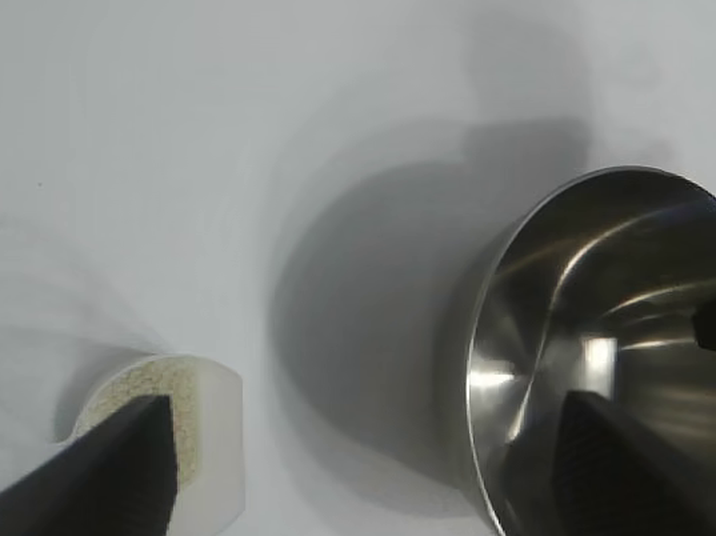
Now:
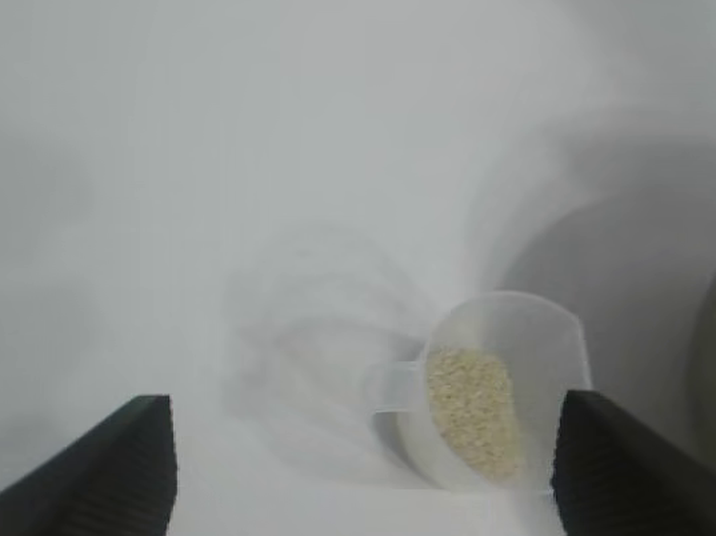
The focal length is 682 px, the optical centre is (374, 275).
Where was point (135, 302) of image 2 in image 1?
out of view
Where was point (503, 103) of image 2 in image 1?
[208, 83]
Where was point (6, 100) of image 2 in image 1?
out of view
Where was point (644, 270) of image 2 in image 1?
[337, 263]
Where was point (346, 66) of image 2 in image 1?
[16, 31]
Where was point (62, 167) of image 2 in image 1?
out of view
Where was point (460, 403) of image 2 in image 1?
hidden
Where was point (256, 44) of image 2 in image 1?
out of view
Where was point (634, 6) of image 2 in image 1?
out of view
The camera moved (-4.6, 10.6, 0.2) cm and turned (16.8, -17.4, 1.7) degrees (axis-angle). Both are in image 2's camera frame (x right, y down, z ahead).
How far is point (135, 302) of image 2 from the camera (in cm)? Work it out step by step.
Same point in image 1: out of view, so can't triangulate
Depth ≈ 30.7 cm
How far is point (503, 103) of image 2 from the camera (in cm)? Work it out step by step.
Same point in image 1: (208, 83)
Lens distortion: small
With the camera's turn undone = (208, 83) rotated by (-16.8, 17.4, -1.7) degrees = (419, 293)
Disparity in y = 293 - 103 = 190 px
Pixels from centre = 293 - 275 = 18 px
Depth = (focal length * move down - pixels from centre * move ahead) / disparity = (682 * 10.6 - 18 * 0.2) / 190 = (7229.2 - 3.6) / 190 = 7225.6 / 190 = 38.0 cm
